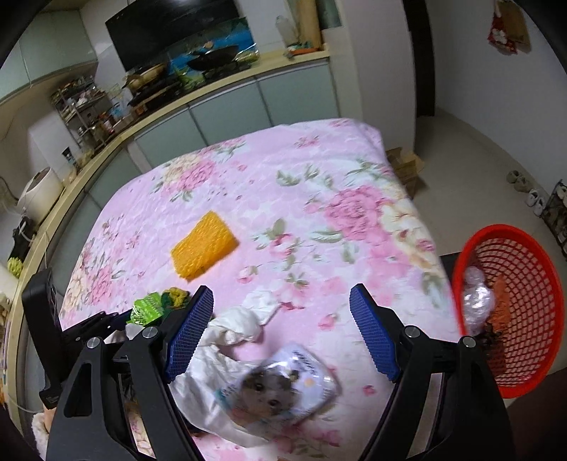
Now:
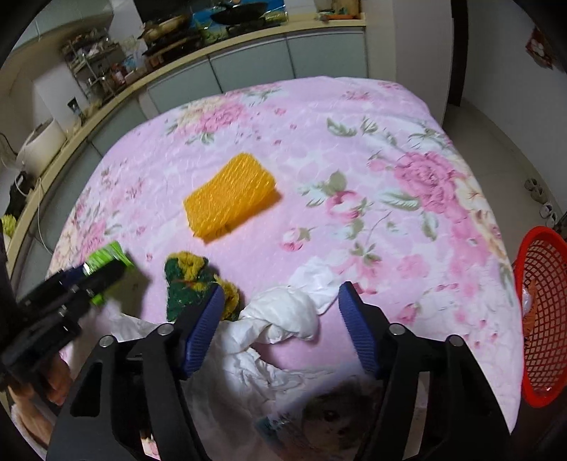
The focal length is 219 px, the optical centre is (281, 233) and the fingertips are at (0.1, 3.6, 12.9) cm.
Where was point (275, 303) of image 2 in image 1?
[228, 316]
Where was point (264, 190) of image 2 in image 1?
[223, 242]
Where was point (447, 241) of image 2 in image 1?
[365, 262]
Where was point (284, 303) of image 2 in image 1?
[234, 315]
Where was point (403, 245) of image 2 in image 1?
[325, 270]
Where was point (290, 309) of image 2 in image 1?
[237, 319]
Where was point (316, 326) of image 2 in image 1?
[259, 332]
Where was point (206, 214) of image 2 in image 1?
[186, 260]
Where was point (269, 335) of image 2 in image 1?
[227, 338]
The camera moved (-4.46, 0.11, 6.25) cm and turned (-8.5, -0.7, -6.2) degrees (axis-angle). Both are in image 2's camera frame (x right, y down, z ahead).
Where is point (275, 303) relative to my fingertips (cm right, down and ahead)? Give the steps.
Match in image 1: (228, 316)
Lens distortion: too large to triangulate
Depth by eye: about 11.4 cm
Right of the camera: about -0.3 cm
Down from the camera: about 3.8 cm
Offset = (right, down, depth) - fingertips = (-0.3, 3.8, 11.4) - (0.1, 3.6, 12.9) = (-0.4, 0.2, -1.5) cm
Would the fingertips close on that exact spot? yes
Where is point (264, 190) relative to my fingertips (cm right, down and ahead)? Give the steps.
Match in image 1: (223, 242)
Lens distortion: small
Corrected for the turn = (223, 242) rotated by (8.5, 0.7, 6.2) degrees = (227, 203)
Shift in x = 227 - 264 = -37 px
Pixels from centre = 227 - 281 = -54 px
Depth = (focal length * move right - pixels from centre * move ahead) / shift = (219 * (-4.46) - (-54) * 6.25) / (-37) = (-976.74 - (-337.5)) / (-37) = -639.24 / (-37) = 17.3 cm
Right of the camera = (x - centre x) * depth / focal length = (264 - 281) * 17.3 / 219 = -1.3 cm
Down from the camera = (y - centre y) * depth / focal length = (190 - 233) * 17.3 / 219 = -3.4 cm
Offset = (right, down, depth) - fingertips = (-1.3, -3.4, 17.3) - (0.1, 3.6, 12.9) = (-1.4, -7.0, 4.4) cm
Would the fingertips close on that exact spot? no
